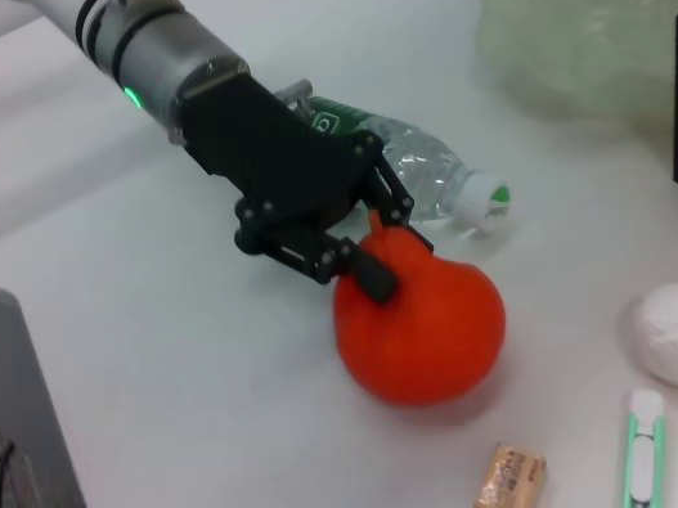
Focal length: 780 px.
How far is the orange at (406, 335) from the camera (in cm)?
35.2
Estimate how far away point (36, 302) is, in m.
0.528
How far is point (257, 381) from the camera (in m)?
0.433
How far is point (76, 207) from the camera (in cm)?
59.6
